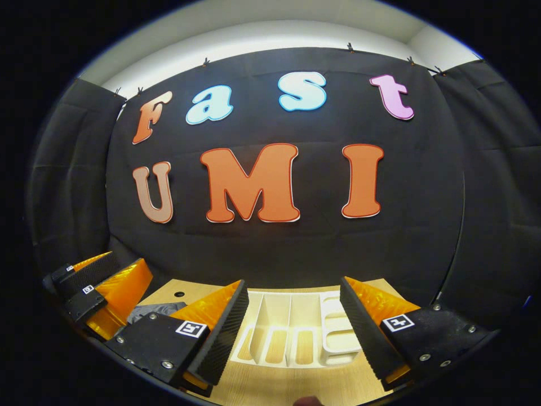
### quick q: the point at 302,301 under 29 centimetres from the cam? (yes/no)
no

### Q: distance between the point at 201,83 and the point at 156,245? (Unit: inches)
About 35.8 inches apart.

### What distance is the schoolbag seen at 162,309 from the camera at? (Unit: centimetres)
46.2 centimetres.

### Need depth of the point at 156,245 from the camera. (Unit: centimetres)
Maybe 77.4 centimetres.

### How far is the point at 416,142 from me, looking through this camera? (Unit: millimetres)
The depth is 498 millimetres.

